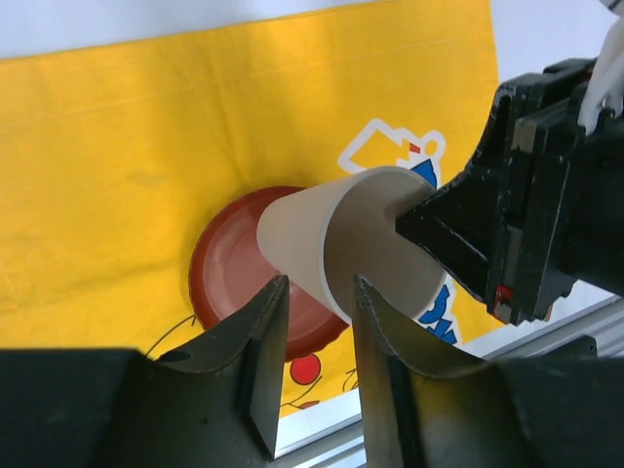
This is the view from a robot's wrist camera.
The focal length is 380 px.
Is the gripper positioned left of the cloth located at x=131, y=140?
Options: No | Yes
No
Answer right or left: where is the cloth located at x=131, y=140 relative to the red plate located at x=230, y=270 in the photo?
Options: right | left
left
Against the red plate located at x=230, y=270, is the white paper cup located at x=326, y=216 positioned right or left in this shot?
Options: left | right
right
